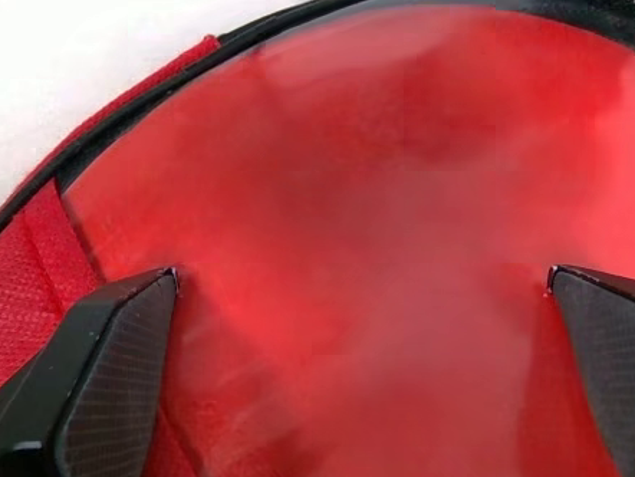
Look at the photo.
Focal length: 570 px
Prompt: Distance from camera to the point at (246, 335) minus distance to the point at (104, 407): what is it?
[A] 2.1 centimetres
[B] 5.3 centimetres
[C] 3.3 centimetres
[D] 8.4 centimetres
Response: C

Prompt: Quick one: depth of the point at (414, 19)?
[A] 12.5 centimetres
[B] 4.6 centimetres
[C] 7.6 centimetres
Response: A

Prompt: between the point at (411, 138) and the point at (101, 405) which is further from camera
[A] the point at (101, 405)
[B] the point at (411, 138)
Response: B

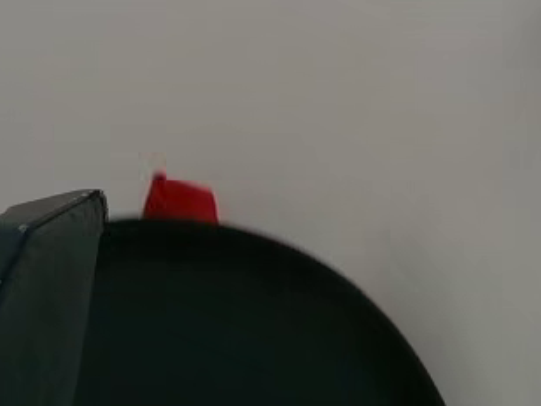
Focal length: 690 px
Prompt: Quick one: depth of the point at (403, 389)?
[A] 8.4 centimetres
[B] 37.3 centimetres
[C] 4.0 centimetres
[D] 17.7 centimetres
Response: D

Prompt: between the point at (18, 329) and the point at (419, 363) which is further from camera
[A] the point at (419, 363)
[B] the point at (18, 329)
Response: A

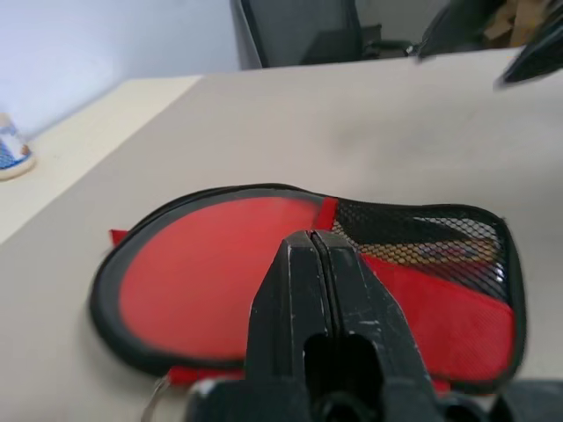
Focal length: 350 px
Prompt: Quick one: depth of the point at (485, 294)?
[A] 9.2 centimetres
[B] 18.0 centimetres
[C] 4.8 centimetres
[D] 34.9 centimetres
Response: B

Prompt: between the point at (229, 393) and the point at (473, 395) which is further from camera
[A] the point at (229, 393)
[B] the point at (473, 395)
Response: B

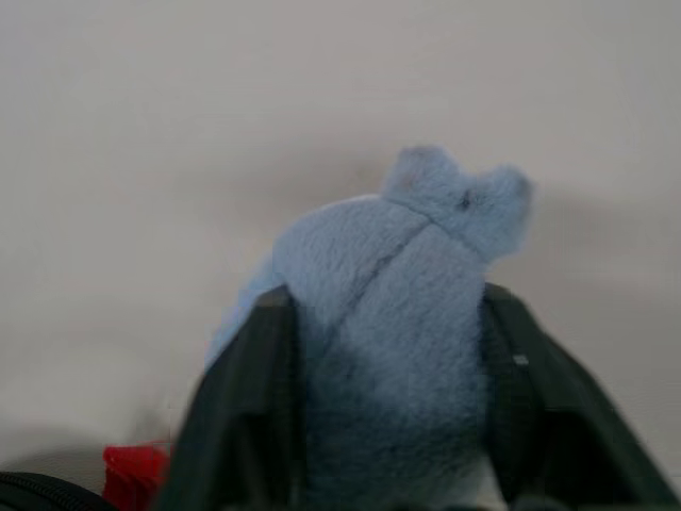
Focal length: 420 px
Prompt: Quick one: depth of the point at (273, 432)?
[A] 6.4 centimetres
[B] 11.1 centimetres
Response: A

